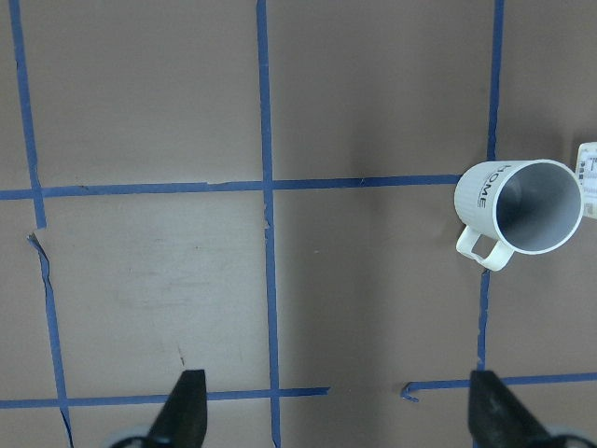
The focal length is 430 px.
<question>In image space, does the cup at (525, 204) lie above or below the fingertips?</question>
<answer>Above</answer>
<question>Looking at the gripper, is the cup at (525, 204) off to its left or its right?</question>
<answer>Right</answer>
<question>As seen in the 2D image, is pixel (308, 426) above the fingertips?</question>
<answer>No</answer>
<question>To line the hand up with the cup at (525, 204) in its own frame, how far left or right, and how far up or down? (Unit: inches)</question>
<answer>Right by 8.8 in and up by 1.9 in</answer>
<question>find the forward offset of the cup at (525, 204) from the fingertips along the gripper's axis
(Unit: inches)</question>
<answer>11.7 in</answer>
